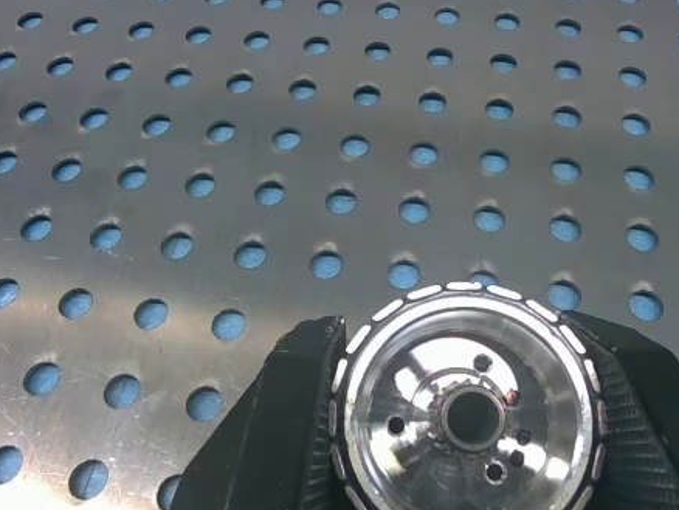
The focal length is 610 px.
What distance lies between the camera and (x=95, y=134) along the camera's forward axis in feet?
0.534

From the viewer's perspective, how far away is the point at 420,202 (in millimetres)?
145

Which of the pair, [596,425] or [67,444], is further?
[67,444]

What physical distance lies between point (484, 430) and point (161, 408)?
0.219ft

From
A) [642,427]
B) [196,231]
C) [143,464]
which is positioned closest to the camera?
[642,427]

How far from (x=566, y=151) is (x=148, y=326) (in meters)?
0.107

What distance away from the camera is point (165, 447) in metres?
0.117

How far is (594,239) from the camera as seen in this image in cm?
13.6

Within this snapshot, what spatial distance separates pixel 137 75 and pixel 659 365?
15.1cm

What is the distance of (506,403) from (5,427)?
95 mm

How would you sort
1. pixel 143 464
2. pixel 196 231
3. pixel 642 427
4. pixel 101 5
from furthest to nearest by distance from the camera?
1. pixel 101 5
2. pixel 196 231
3. pixel 143 464
4. pixel 642 427

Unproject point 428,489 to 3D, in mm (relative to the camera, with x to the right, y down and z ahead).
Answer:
(12, 33, 84)

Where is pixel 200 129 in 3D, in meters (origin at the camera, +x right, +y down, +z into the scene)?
(-0.036, -0.032, 0.161)

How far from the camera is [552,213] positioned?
0.141 metres

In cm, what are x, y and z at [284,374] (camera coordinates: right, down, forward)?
(-0.8, 1.7, 8.6)

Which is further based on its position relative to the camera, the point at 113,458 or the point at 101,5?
the point at 101,5

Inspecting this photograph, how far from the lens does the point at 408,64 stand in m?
0.169

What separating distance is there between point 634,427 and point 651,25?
149mm

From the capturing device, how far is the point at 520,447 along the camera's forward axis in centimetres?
8.4

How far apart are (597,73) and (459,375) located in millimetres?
116

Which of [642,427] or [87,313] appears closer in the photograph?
[642,427]

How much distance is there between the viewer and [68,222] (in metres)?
0.147

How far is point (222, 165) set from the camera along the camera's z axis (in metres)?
0.154
